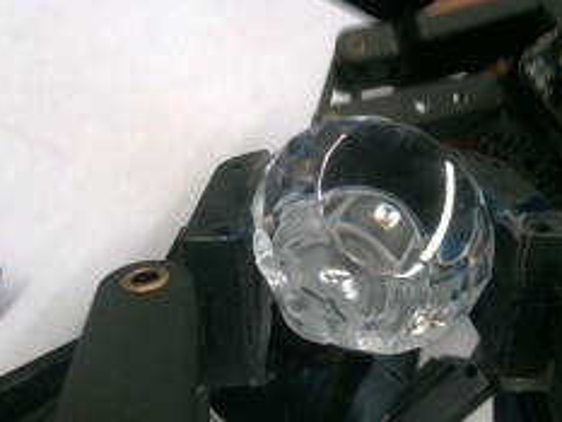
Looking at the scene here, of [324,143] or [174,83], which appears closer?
[324,143]

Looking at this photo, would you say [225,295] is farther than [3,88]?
No

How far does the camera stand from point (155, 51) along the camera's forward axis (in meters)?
0.29

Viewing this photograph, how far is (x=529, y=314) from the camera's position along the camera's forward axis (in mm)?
79

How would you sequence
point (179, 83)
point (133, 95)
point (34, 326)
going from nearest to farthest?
1. point (34, 326)
2. point (133, 95)
3. point (179, 83)

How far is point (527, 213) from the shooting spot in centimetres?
8.1

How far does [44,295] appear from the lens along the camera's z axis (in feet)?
0.60

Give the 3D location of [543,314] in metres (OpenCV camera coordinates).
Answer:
(0.042, 0.016, 0.078)

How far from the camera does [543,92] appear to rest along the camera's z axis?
0.12 metres

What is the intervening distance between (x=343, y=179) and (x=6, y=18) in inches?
9.55

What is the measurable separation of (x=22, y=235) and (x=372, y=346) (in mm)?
153

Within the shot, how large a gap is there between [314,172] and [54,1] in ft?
0.84

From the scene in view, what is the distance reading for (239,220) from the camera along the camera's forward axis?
84 mm

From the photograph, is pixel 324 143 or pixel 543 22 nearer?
pixel 324 143

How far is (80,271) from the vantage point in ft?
0.63

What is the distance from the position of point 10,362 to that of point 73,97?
0.426ft

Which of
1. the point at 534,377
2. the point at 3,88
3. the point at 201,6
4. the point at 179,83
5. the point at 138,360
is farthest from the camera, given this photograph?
the point at 201,6

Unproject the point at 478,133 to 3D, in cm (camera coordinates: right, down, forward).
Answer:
(5.4, -2.1, 13.8)

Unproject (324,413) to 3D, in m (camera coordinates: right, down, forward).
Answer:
(0.010, 0.044, 0.112)

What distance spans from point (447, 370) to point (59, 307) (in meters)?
0.13

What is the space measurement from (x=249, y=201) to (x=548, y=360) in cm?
5.7

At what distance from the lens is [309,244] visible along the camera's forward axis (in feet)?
0.29

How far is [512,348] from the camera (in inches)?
3.20
